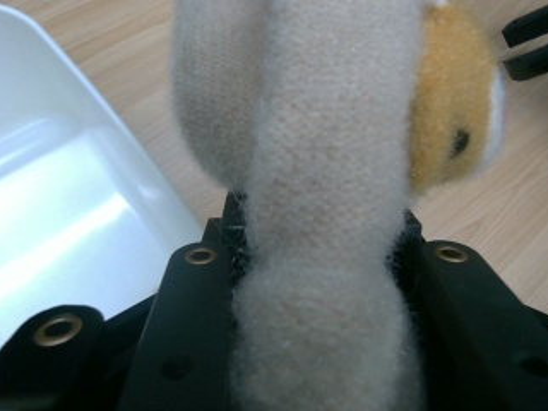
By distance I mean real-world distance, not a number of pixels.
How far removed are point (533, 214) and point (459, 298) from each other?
11.73 inches

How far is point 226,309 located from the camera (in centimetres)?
6.6

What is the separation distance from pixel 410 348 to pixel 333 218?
0.094 feet

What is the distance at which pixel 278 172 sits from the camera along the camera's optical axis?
0.242 feet

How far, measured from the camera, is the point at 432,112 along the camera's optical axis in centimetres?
7.8

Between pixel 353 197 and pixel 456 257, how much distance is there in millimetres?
28

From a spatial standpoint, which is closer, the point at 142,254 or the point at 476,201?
the point at 142,254

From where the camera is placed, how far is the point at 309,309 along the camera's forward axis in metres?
0.067

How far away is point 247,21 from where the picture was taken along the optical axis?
0.080 meters

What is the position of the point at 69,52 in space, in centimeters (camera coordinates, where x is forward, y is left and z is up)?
(29.2, 16.1, 12.0)

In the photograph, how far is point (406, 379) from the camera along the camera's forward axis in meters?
0.068

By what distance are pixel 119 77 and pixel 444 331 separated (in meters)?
0.298

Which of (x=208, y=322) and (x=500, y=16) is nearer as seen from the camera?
(x=208, y=322)

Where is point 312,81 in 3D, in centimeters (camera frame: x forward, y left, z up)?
(7.2, -0.8, 2.4)

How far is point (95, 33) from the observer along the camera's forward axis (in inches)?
11.81

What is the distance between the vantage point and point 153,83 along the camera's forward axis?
0.961 ft

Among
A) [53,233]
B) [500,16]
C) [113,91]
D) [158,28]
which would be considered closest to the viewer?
[53,233]

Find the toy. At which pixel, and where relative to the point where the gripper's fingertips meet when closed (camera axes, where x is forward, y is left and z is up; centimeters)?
(327, 172), offset (-3.5, -0.4, 0.2)
